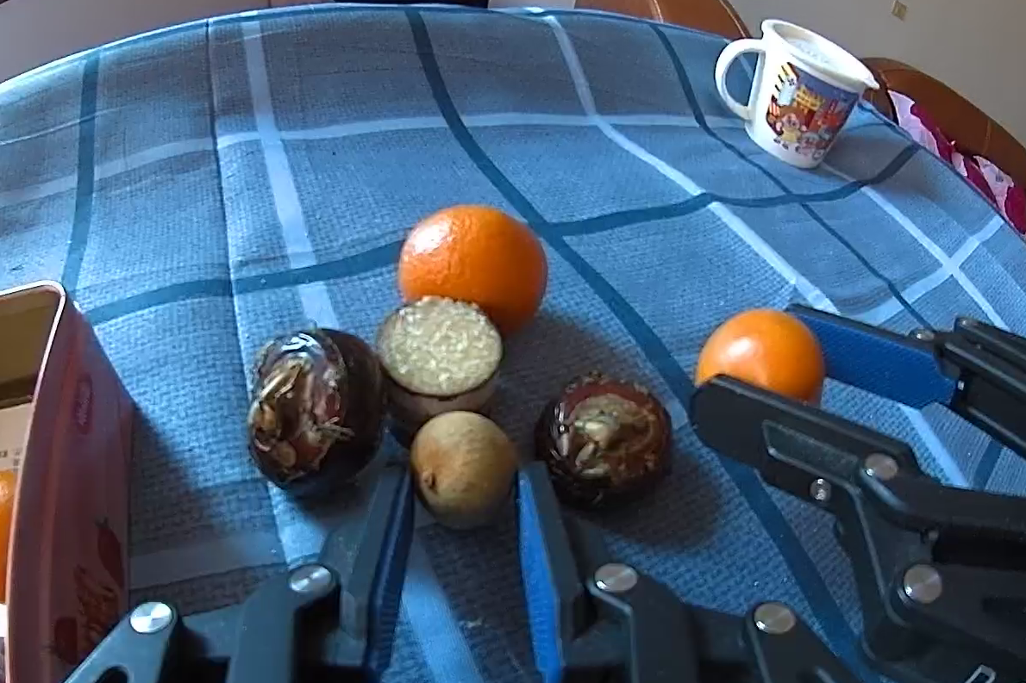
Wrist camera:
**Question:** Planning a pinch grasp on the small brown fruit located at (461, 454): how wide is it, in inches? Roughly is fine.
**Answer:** 1

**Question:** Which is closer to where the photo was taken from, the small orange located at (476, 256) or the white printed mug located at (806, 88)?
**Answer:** small orange

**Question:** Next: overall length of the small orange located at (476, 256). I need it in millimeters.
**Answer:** 45

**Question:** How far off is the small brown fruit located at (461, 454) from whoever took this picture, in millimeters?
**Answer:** 114

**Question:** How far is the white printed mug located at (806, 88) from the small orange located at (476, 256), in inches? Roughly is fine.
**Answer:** 13

